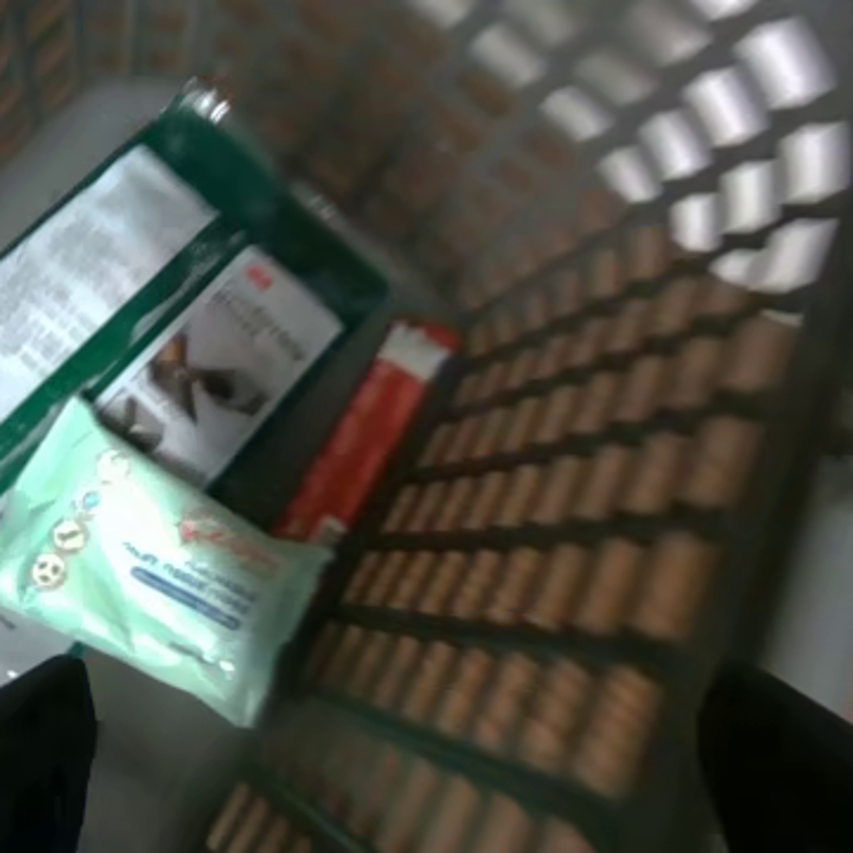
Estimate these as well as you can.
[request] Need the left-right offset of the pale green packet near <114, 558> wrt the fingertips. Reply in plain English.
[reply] The left-right offset of the pale green packet near <114, 558> with respect to the end effector is 0.108 meters to the left.
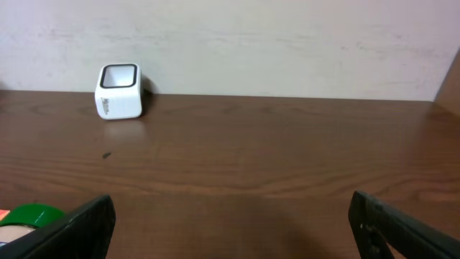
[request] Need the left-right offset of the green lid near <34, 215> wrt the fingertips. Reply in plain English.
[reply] The left-right offset of the green lid near <34, 215> with respect to the end effector is 0.176 meters to the left.
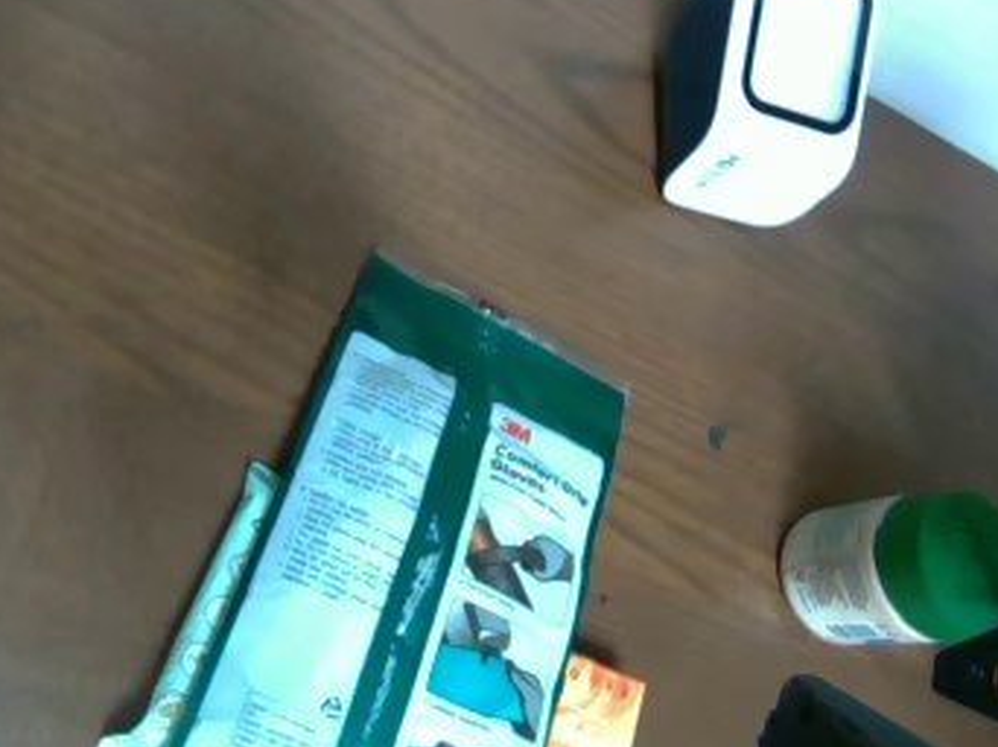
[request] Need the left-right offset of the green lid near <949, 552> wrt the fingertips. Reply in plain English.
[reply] The left-right offset of the green lid near <949, 552> with respect to the end effector is 0.252 meters to the right.
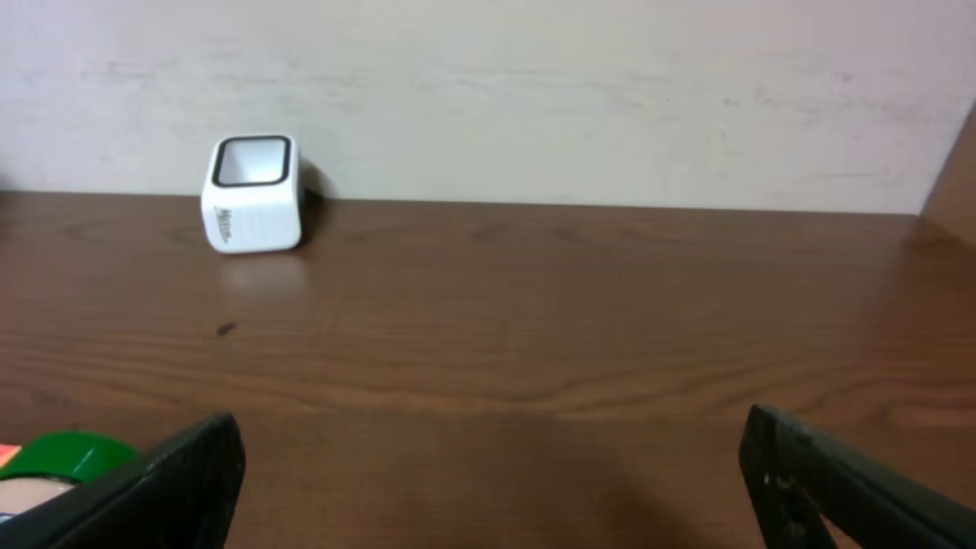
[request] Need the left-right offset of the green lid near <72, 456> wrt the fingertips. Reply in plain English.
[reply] The left-right offset of the green lid near <72, 456> with respect to the end effector is 0.176 meters to the left.
